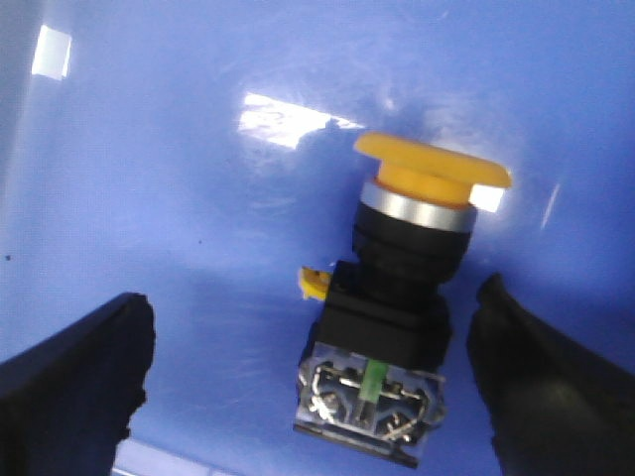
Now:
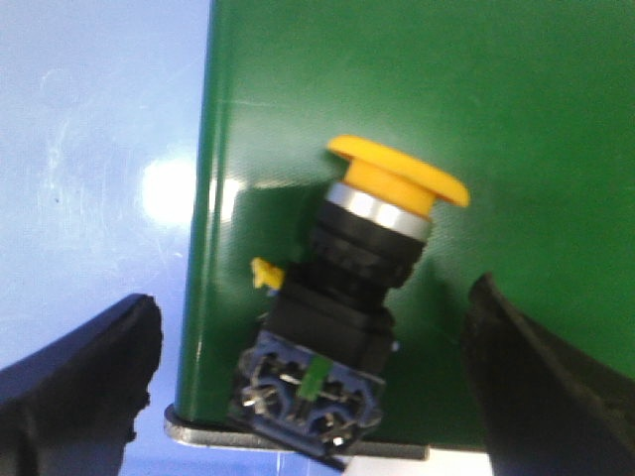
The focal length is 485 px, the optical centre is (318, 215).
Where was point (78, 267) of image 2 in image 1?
hidden
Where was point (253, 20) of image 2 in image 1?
out of view
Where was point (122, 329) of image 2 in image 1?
on the gripper
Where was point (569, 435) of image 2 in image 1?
on the gripper
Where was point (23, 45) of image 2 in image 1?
out of view
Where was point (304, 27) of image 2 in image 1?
out of view
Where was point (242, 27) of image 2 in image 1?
out of view
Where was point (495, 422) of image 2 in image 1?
on the gripper
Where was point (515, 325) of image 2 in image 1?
on the gripper
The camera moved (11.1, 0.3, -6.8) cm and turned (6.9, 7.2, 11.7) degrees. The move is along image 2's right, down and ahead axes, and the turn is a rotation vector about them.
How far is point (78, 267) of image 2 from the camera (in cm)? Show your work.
Match in image 1: hidden, so can't triangulate
Estimated depth ≈ 21.1 cm
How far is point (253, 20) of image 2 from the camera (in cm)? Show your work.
Match in image 1: out of view, so can't triangulate
Estimated depth ≈ 14.6 cm
